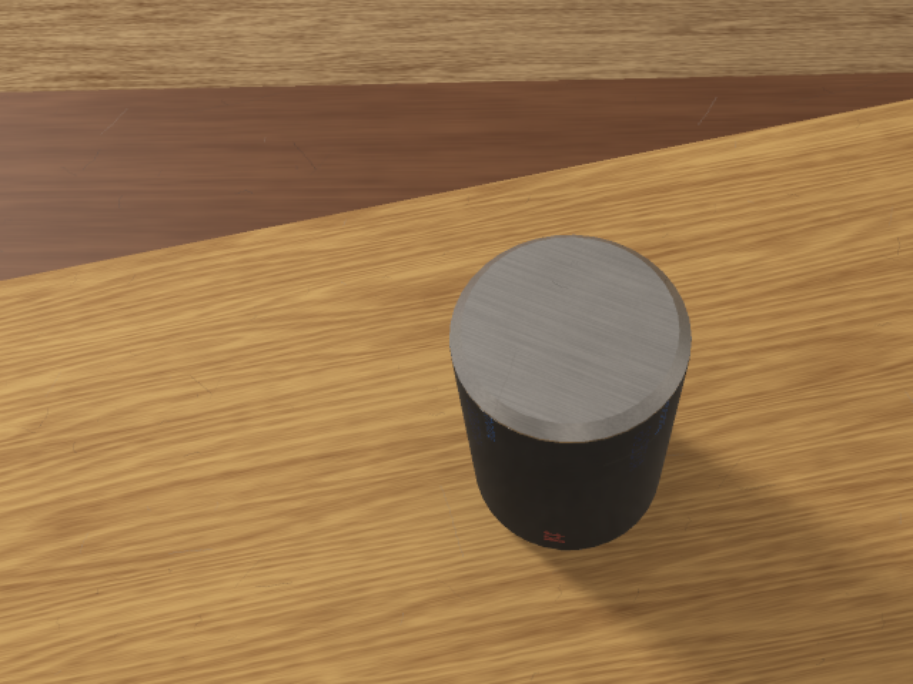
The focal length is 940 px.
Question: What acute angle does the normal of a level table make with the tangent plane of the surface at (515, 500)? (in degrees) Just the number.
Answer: 0

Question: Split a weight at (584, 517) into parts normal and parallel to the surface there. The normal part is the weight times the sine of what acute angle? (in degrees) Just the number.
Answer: 0

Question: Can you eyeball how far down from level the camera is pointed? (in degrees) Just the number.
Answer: 59

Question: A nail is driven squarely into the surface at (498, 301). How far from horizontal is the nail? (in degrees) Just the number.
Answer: 90

